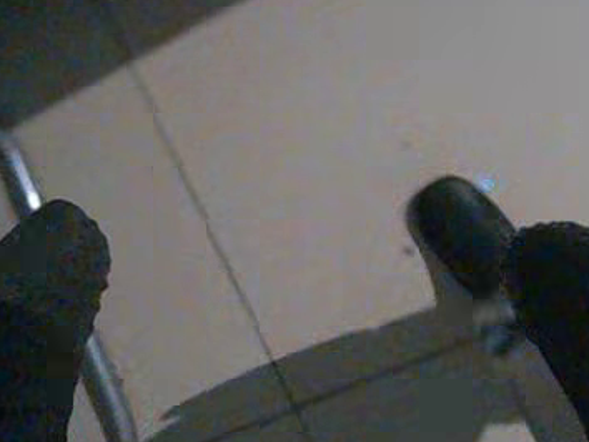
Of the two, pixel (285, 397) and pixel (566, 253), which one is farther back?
pixel (285, 397)
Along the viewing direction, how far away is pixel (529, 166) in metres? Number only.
0.604
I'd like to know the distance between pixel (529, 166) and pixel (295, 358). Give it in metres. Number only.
0.277
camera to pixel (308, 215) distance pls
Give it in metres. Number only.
0.629
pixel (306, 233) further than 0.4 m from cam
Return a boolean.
True
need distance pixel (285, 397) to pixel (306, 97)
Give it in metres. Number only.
0.288
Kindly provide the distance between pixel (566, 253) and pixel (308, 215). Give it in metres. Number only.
0.537
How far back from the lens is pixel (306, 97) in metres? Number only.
0.611
